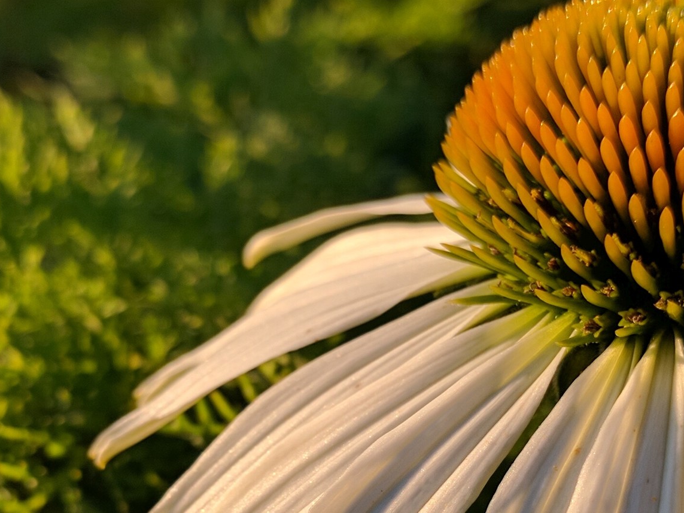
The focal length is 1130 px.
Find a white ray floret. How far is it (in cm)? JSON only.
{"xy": [294, 321], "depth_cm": 9.0}
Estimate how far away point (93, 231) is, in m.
0.118
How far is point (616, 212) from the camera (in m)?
0.083
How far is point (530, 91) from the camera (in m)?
0.088
